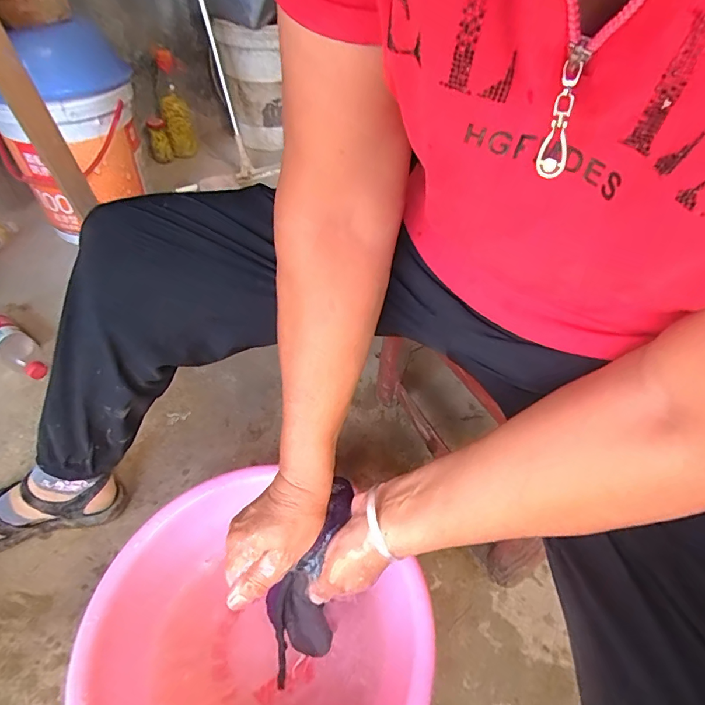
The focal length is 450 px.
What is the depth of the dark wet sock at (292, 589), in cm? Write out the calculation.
Edge pixels: (341, 477), (279, 688)
True span ≈ 22.6 cm
Span in the image = sqrt((341 - 279)^2 + (688 - 477)^2) = 220 px
Distance = focal length * true span / span in the image = 450 * 22.6 / 220 = 46.2 cm
